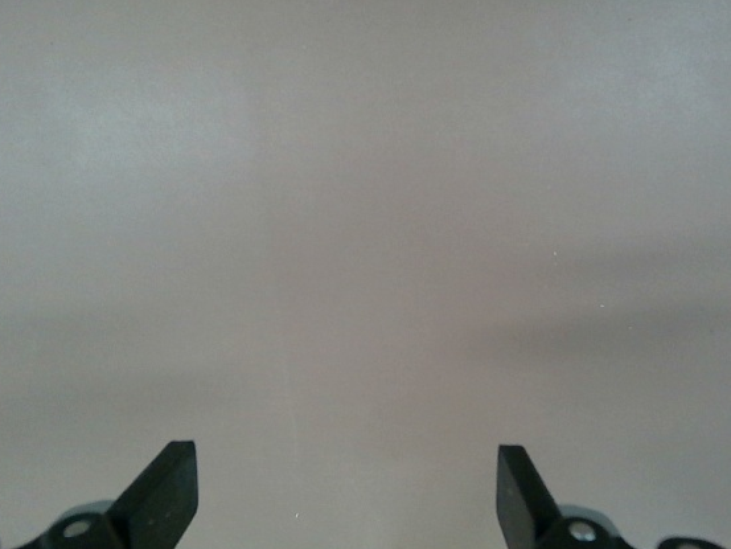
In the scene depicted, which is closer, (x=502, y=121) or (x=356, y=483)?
(x=502, y=121)

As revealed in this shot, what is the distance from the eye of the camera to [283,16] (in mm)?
500

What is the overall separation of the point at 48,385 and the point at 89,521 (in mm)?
559

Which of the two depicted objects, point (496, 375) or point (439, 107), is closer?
point (439, 107)

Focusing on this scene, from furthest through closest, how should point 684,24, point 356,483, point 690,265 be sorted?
1. point 356,483
2. point 690,265
3. point 684,24

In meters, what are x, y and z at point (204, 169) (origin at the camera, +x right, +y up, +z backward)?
(-0.167, 0.108, -0.535)

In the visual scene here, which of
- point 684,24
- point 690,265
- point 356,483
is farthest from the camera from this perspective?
point 356,483

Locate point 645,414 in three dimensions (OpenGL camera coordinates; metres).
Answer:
(0.319, -0.160, -0.568)

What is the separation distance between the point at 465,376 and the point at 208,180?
0.35 meters

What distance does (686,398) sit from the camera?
1.845 ft

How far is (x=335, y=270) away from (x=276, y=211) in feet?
0.29

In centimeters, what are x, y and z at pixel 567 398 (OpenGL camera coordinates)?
(22.8, -14.0, -56.8)

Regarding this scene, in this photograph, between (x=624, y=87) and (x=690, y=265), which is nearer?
(x=624, y=87)

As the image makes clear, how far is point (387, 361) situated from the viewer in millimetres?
569

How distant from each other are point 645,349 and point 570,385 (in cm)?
9.1

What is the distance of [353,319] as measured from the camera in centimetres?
56.0

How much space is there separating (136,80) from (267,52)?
0.446ft

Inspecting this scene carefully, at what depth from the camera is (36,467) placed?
614mm

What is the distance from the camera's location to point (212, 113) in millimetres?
522

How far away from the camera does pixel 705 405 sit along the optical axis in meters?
0.56

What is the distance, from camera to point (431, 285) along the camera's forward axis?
0.55 metres

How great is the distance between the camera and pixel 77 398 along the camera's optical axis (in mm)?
594

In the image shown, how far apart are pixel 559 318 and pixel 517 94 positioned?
240 mm
